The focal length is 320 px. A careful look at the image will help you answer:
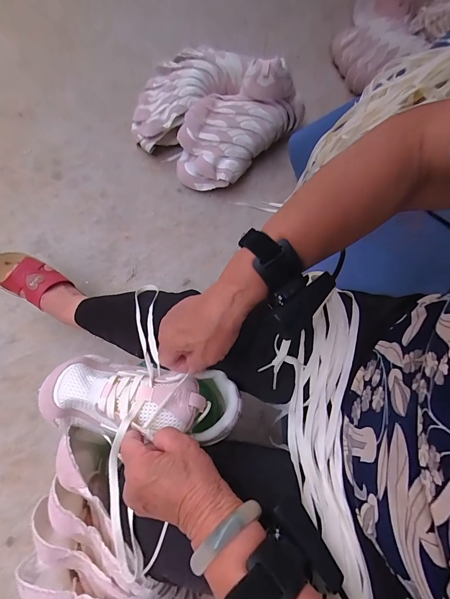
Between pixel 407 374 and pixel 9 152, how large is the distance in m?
1.076

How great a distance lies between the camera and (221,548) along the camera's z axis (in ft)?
0.764

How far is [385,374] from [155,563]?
29.0cm

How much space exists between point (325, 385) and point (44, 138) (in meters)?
1.003

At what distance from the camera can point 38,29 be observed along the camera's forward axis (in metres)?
0.878

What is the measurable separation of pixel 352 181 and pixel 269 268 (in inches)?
3.84

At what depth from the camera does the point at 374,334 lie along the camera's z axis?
13.59 inches

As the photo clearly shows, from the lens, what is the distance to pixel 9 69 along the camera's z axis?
2.943 feet

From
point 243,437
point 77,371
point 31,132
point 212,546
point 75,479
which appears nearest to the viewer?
point 212,546

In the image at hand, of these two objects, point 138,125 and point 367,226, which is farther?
point 138,125

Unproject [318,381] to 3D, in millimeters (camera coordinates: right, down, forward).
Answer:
(104, 91, 360)

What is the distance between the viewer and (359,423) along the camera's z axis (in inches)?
12.50

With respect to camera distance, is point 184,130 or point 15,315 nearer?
point 15,315

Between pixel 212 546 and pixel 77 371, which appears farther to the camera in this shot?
pixel 77 371

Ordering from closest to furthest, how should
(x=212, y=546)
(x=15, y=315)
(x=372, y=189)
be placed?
(x=212, y=546) → (x=372, y=189) → (x=15, y=315)

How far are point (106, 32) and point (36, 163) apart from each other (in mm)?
532

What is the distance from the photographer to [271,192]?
883 millimetres

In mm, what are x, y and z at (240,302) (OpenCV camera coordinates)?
(14, 3, 279)

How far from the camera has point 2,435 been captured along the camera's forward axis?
65.8cm

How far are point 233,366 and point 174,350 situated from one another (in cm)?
11.1

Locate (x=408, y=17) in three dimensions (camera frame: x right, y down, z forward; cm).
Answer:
(59.6, -91.8, 105.4)

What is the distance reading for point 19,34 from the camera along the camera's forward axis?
2.870 ft

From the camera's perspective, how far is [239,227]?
0.893m
